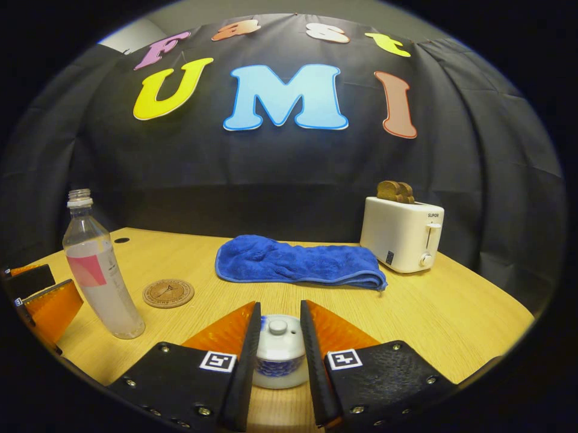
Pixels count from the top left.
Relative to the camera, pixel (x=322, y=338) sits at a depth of 0.086 metres.
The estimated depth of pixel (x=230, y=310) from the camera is 0.229 metres.
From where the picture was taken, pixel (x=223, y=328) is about 0.094 metres away.
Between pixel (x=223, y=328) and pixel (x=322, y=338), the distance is 0.060 metres.
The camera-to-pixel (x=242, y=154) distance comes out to 0.519 metres.
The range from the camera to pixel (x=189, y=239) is 0.541 metres.
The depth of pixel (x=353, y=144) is 0.525 metres.
